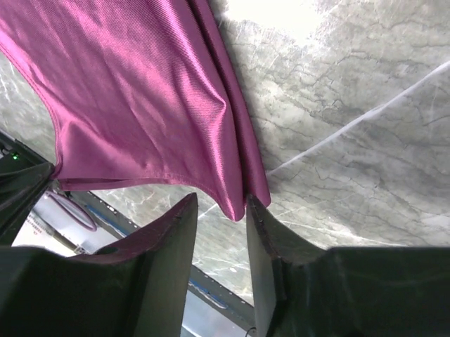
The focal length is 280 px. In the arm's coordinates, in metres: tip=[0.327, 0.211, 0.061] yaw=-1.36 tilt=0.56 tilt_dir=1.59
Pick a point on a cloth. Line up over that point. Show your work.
Cloth: at (133, 77)
Going straight down, the gripper lands at: (253, 161)
Offset right in the picture ≈ -0.096 m
Offset up in the picture ≈ 0.030 m
Picture right, in the arm's axes = (cos(yaw), sin(yaw)) = (cos(-1.36), sin(-1.36)) = (0.209, -0.978)
Picture up, in the arm's axes = (-sin(yaw), cos(yaw)) = (0.978, 0.209)
Move = offset right × picture right + offset up × picture up = -0.096 × (0.209, -0.978) + 0.030 × (0.978, 0.209) = (0.009, 0.100) m
Goal = tip + move = (0.327, 0.211) + (0.009, 0.100) = (0.336, 0.311) m
Distance to move = √(0.009² + 0.100²) = 0.100 m
Lined up before moving (within 0.02 m)? 0.100 ≥ 0.02, so no
